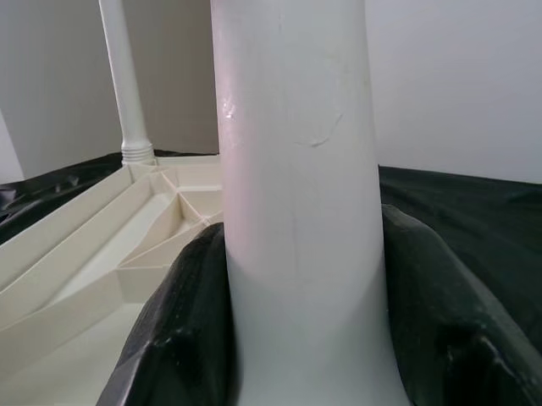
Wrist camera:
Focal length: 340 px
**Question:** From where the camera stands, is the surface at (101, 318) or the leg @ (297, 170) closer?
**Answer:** the leg @ (297, 170)

